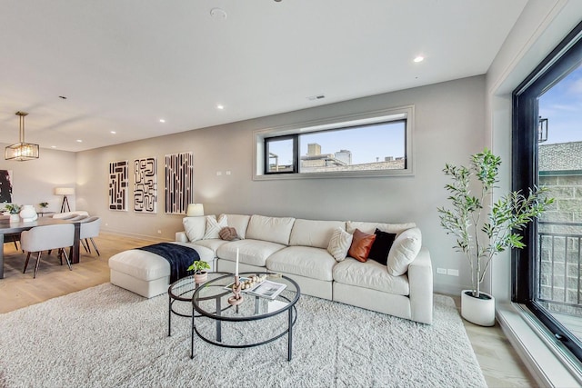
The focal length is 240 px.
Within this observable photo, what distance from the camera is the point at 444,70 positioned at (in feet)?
9.11

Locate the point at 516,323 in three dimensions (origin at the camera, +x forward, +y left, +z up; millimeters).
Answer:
(2086, -2003, -1152)

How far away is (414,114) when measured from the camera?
127 inches

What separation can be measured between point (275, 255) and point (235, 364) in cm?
148

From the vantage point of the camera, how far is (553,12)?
151 centimetres

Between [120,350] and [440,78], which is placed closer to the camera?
[120,350]

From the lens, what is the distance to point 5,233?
344 cm

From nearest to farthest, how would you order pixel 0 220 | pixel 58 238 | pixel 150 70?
pixel 150 70 → pixel 58 238 → pixel 0 220

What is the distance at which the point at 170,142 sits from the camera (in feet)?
18.8

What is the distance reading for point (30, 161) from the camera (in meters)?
7.10

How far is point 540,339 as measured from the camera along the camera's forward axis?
185 centimetres

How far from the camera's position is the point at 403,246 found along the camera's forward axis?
236 centimetres

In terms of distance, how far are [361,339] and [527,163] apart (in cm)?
235

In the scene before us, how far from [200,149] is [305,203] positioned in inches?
111

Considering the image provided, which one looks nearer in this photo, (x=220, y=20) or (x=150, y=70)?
(x=220, y=20)

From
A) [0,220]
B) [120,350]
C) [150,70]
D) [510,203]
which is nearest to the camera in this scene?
[120,350]

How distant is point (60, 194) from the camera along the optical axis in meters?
7.67

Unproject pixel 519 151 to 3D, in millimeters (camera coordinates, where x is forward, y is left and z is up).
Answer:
(2393, -2325, 434)

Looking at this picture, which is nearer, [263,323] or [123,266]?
[263,323]

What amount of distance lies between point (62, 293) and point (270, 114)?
392cm

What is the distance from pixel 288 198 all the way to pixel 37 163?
8.46 m

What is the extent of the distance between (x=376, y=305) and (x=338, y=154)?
2372mm

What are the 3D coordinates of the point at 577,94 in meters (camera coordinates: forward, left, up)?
(1.69, -2.06, 0.72)
